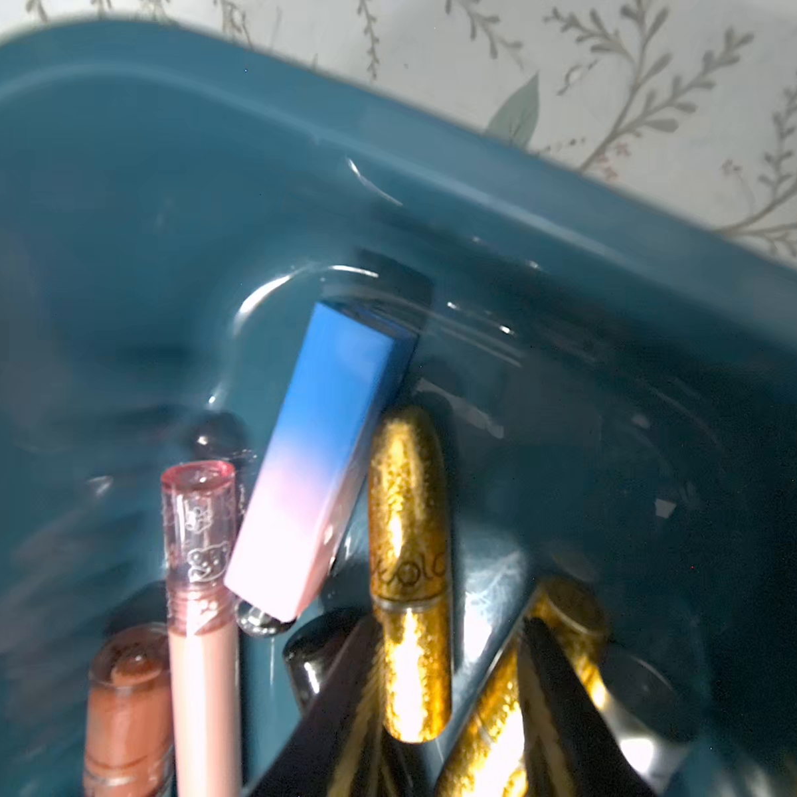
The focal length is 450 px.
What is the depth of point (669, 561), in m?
0.10
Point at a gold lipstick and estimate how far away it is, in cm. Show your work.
Pixel: (408, 477)
Edges: (406, 408), (414, 742)
Size in pixels = sqrt((414 - 406)**2 + (742 - 408)**2) = 334 px
True size ~ 7.2 cm
Distance = focal length * true size / size in pixels = 450 * 7.2 / 334 = 9.7 cm
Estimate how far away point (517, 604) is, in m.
0.11
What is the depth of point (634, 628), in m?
0.10
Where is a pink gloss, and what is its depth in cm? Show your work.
Pixel: (200, 491)
Edges: (168, 631), (236, 628)
Size in pixels = sqrt((236 - 168)**2 + (631 - 628)**2) = 68 px
True size ~ 1.8 cm
Distance = focal length * true size / size in pixels = 450 * 1.8 / 68 = 11.9 cm
